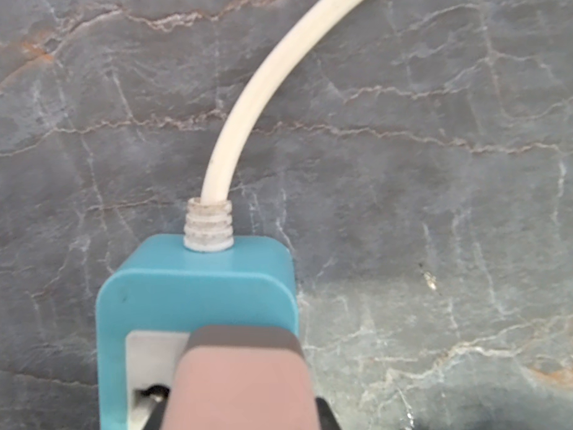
The distance from the camera to pixel (136, 243) comes out to 126mm.
Taking depth into account, pixel (182, 22) and pixel (522, 118) are 99mm apart.
Ranking pixel (281, 360) and pixel (182, 22) by depth, the farther comes out as pixel (182, 22).
From the look of it, pixel (0, 30) is 112mm from the camera.
Pixel (101, 130) lies at a distance from pixel (0, 30) of about 41mm.
